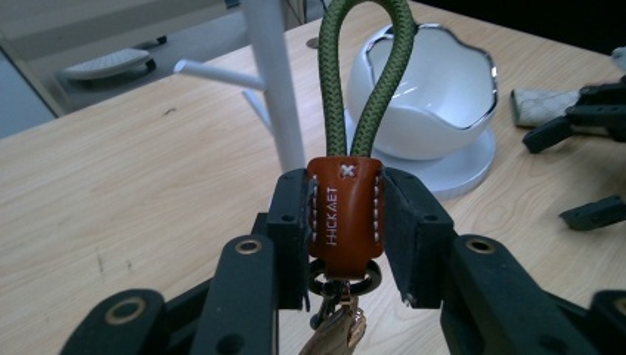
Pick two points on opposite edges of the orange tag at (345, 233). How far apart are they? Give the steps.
Actual span ≈ 3.8 cm
Endpoints: (345, 157), (345, 278)
Span in the image = 278 - 157 = 121 px
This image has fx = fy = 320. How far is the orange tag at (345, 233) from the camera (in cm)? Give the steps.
Distance = focal length * actual span / span in the image = 320 * 3.8 / 121 = 10.0 cm
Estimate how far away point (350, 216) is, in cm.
9.9
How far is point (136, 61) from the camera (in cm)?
195.1
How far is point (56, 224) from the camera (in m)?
0.301
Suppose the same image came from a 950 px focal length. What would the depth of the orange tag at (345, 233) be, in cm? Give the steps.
Distance = focal length * actual span / span in the image = 950 * 3.8 / 121 = 29.8 cm
